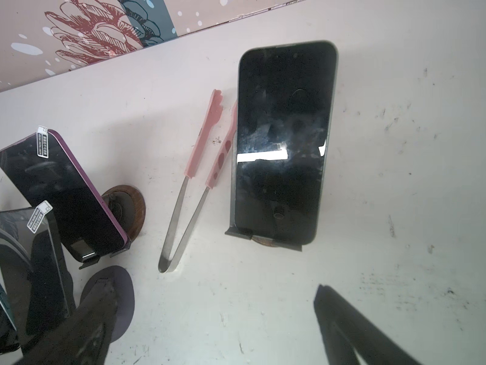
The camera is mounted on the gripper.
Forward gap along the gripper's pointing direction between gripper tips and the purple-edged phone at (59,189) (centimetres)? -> Approximately 13.3 centimetres.
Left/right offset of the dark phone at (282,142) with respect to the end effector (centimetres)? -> 5.3 centimetres to the right.
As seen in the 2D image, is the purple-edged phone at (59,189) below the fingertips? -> No.
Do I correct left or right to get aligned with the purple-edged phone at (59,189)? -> Left.
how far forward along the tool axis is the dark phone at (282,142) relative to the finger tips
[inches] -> Approximately 3.8 inches.
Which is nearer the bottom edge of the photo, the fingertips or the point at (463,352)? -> The point at (463,352).
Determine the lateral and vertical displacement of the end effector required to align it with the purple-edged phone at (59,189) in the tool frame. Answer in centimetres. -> 16.8 centimetres to the left and 2.1 centimetres down.
